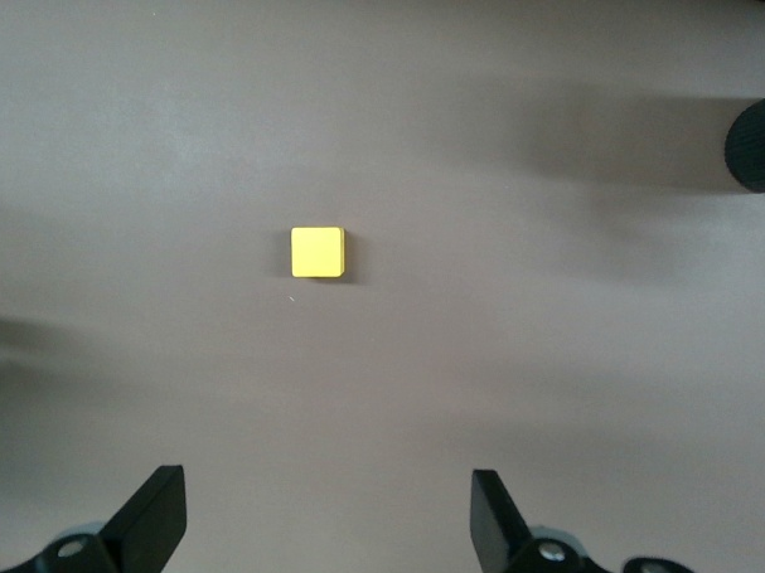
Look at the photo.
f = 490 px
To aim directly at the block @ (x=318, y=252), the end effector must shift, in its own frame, up.
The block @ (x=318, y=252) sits 345 mm from the gripper's fingertips.
